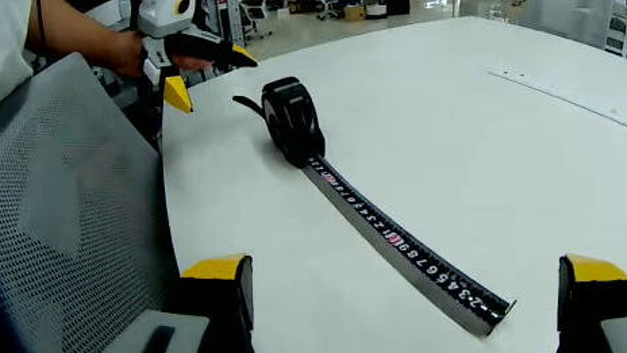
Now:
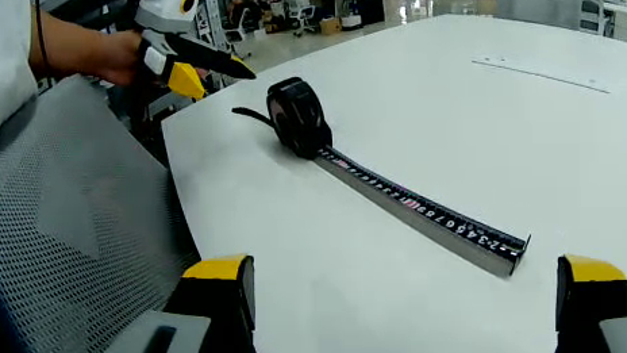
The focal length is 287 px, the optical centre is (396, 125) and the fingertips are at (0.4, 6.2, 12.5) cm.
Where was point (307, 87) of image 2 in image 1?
[302, 90]
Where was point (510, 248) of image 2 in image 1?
[491, 308]
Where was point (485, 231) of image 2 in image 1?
[468, 285]
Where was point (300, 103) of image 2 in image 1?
[292, 108]
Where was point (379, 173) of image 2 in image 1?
[365, 196]
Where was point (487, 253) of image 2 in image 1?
[465, 311]
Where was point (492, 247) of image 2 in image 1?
[473, 304]
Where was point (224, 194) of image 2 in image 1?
[209, 195]
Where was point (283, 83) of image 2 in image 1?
[278, 82]
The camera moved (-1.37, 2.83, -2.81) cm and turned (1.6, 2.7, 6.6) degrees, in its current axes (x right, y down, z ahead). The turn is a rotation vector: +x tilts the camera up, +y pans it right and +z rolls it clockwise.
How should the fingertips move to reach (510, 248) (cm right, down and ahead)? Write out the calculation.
Match in image 1: (491, 308)
Lens distortion: too large to triangulate
Estimated depth ≈ 18.0 cm
Right of the camera ≈ 8.1 cm
Down from the camera ≈ 8.8 cm
Offset = (right, down, depth) - fingertips = (8.1, 8.8, 18.0) - (0.4, 6.2, 12.5) = (7.7, 2.6, 5.5) cm
Is that point where the fingertips would close? no
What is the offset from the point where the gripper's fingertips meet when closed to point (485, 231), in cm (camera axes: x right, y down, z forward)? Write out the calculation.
Match in image 1: (468, 285)
Lens distortion: too large to triangulate
Estimated depth ≈ 19.8 cm
Right of the camera ≈ 6.7 cm
Down from the camera ≈ 8.0 cm
Offset = (right, down, depth) - fingertips = (6.7, 8.0, 19.8) - (0.4, 6.2, 12.5) = (6.3, 1.8, 7.3) cm
Is that point where the fingertips would close? no
